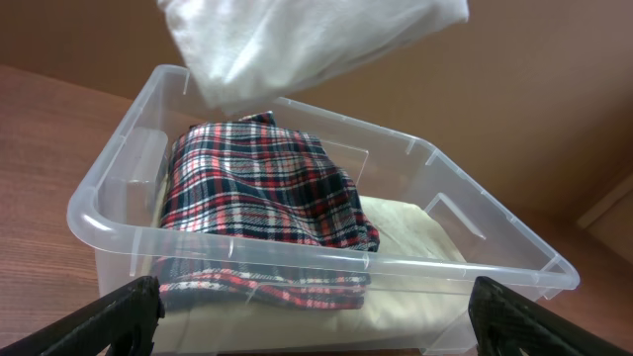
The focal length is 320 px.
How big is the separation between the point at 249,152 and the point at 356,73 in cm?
33.3

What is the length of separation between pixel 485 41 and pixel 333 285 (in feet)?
1.852

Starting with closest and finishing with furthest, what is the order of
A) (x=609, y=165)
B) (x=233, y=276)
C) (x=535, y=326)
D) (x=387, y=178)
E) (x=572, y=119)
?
(x=535, y=326) → (x=233, y=276) → (x=387, y=178) → (x=572, y=119) → (x=609, y=165)

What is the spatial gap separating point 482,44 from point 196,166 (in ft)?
1.828

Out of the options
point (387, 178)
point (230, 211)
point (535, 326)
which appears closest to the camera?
point (535, 326)

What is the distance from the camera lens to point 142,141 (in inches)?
10.10

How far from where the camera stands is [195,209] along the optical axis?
24.5 centimetres

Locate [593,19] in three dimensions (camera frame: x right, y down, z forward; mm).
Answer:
(509, -294, 586)

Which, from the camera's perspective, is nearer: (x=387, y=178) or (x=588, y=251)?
(x=387, y=178)

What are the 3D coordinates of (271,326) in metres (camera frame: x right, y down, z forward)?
(-0.034, 0.108, 0.233)

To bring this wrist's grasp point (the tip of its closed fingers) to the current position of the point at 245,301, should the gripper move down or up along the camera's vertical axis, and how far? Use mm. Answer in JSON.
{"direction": "down", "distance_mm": 46}

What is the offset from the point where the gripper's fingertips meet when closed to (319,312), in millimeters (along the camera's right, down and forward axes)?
(3, 65, 141)

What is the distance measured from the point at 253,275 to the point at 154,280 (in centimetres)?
10.6

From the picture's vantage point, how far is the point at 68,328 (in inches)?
2.49

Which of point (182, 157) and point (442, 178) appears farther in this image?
point (442, 178)

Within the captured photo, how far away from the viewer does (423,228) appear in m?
0.397

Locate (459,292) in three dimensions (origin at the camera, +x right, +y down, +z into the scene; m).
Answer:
(0.112, 0.090, 0.253)

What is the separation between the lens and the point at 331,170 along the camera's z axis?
12.56 inches

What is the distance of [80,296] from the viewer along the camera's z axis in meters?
0.244

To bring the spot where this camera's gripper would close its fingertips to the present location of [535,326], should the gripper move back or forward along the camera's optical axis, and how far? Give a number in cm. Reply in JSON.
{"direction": "back", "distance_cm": 2.8}

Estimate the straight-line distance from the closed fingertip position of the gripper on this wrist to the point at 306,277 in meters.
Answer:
0.116

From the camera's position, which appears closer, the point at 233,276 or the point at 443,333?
the point at 233,276

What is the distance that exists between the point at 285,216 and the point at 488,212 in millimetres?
251

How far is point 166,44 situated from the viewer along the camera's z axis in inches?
19.79

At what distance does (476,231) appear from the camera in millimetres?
375

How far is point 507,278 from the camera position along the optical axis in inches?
9.47

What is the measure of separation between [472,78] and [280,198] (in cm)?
51.4
